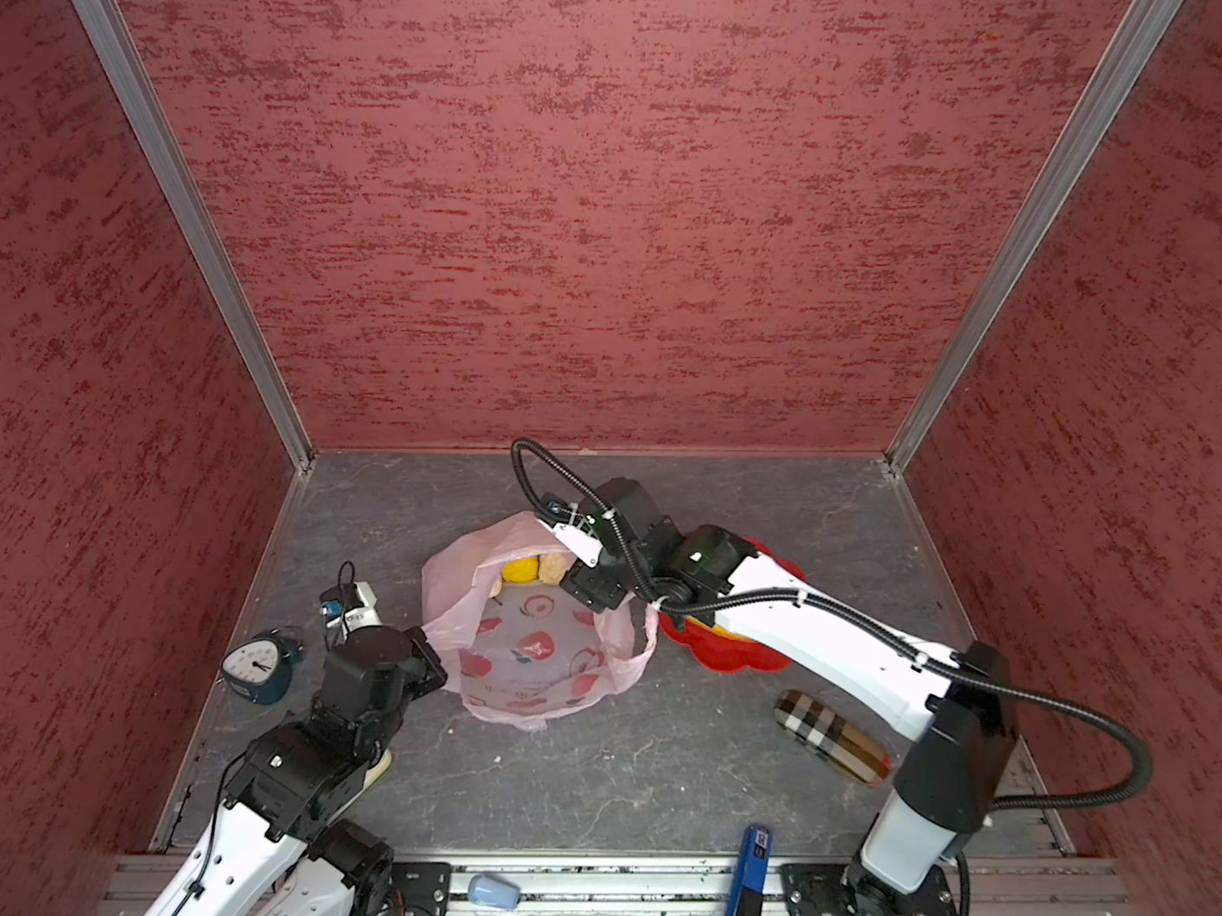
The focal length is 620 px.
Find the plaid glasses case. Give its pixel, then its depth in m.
(836, 740), 0.845 m
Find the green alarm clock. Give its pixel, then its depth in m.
(259, 666), 0.903 m
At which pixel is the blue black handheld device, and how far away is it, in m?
(758, 840), 0.767 m
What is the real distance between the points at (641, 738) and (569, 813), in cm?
14.2
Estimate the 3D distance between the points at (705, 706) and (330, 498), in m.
0.76
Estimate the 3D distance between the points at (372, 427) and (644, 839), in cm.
87.3
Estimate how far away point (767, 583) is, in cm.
53.5
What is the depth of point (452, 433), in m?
1.24
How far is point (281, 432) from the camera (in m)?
1.20
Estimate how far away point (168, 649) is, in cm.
86.6
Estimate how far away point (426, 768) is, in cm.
85.5
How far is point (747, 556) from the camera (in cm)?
55.7
